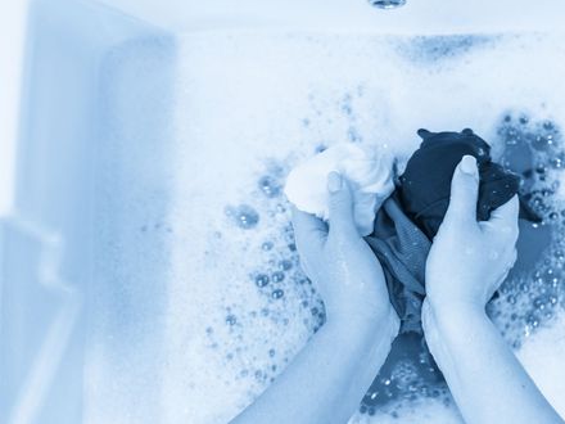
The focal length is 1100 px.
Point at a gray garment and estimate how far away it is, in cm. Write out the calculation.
Pixel: (401, 261)
Edge pixels: (389, 198), (415, 330)
Apparent size = sqrt((415 - 389)^2 + (330 - 198)^2) = 135 px
Actual size ≈ 11.6 cm
Depth = focal length * actual size / apparent size = 1100 * 11.6 / 135 = 94.5 cm
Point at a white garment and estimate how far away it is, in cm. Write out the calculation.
Pixel: (357, 175)
Edge pixels: (285, 186), (392, 176)
Apparent size = sqrt((392 - 285)^2 + (186 - 176)^2) = 107 px
Actual size ≈ 9.2 cm
Depth = focal length * actual size / apparent size = 1100 * 9.2 / 107 = 94.6 cm
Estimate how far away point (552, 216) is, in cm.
103.7
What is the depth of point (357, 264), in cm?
91.4
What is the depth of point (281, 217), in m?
1.044
